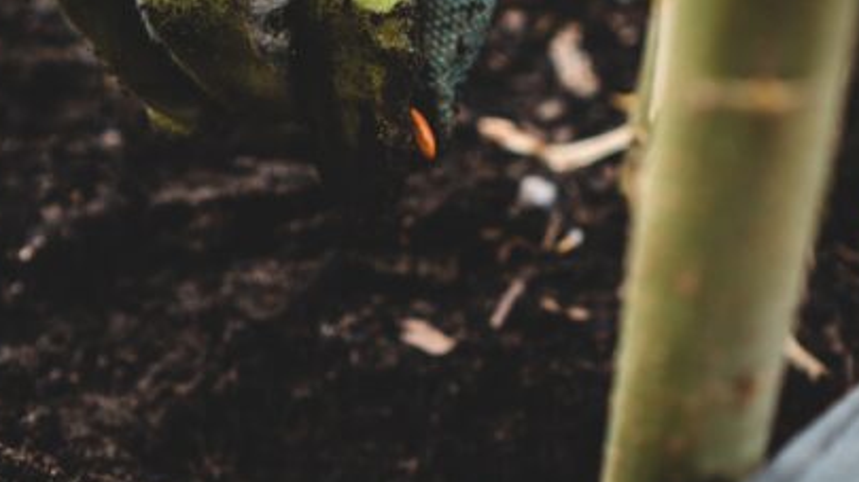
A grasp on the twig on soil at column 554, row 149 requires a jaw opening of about 0.006 metres.
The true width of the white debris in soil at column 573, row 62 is 0.008 metres.
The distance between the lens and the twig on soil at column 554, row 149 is 0.334 metres.
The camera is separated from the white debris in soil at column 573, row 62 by 0.361 metres.
